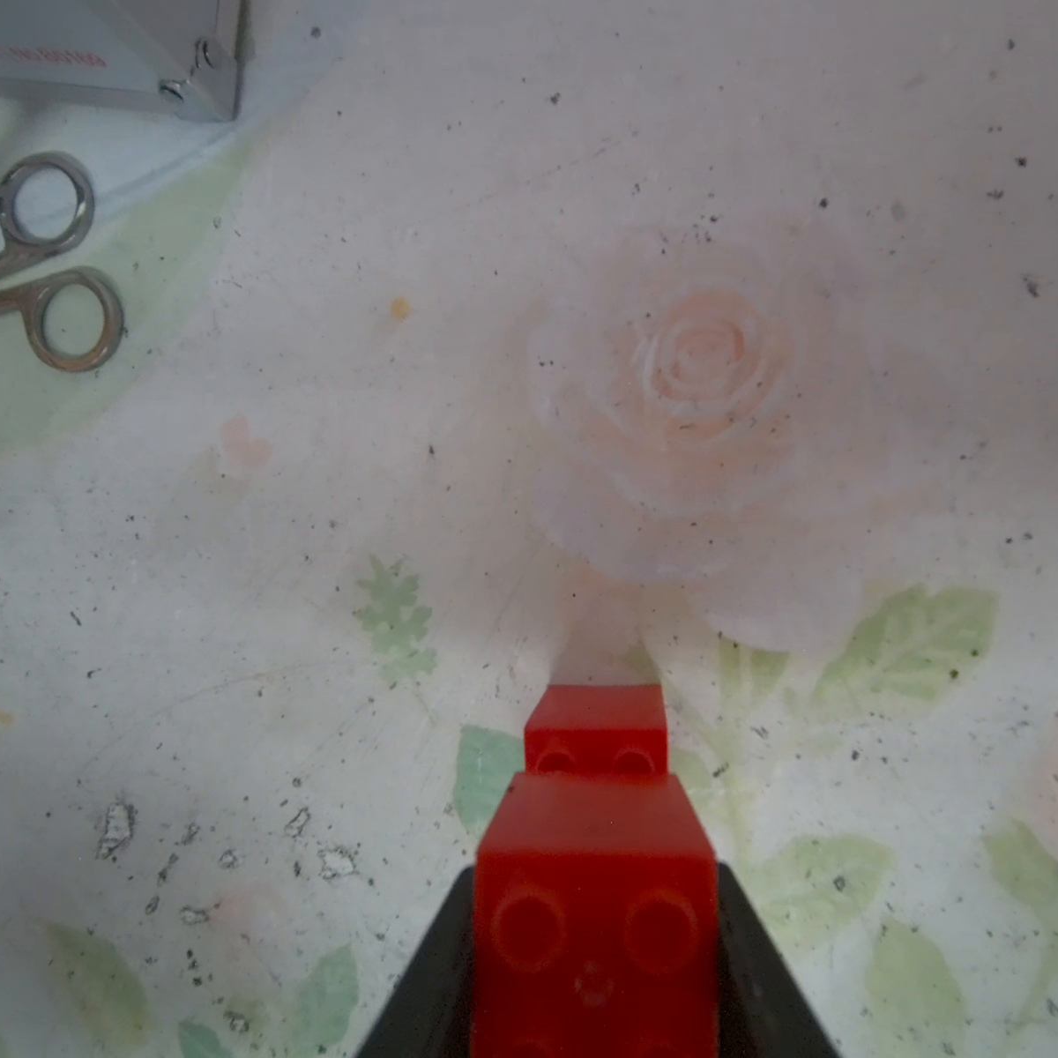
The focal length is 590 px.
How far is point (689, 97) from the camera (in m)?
0.17
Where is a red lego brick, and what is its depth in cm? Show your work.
Location: (595, 914)
Edges: (474, 915), (717, 919)
Span in pixels = √((717 - 474)² + (919 - 915)²) = 243 px
Physical span ≈ 3.1 cm
Depth = focal length · physical span / span in pixels = 590 · 3.1 / 243 = 7.5 cm
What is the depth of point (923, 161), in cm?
16.1
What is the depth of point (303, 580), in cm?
17.5
